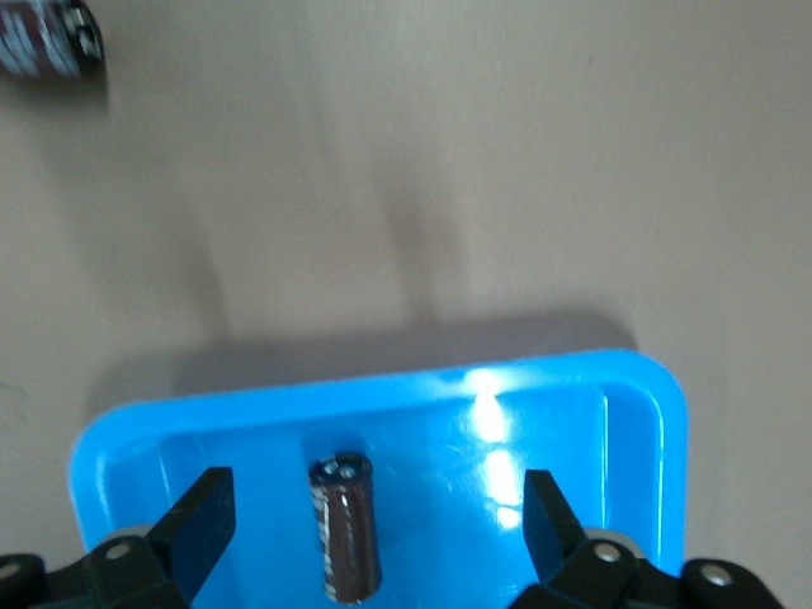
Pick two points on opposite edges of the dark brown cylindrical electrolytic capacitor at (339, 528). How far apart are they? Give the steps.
Physical size ≈ 2.4 cm
Opposite edges: (319, 530), (373, 526)
Size in pixels = √((373 − 319)² + (530 − 526)²) = 54 px
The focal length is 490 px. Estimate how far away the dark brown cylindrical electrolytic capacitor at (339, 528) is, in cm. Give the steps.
Distance = focal length × physical size / size in pixels = 490 × 2.4 / 54 = 21.8 cm
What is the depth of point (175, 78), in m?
0.199
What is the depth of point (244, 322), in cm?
22.2
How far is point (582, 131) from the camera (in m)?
0.214
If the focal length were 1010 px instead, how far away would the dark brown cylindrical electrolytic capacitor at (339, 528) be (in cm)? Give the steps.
Distance = focal length × physical size / size in pixels = 1010 × 2.4 / 54 = 44.9 cm
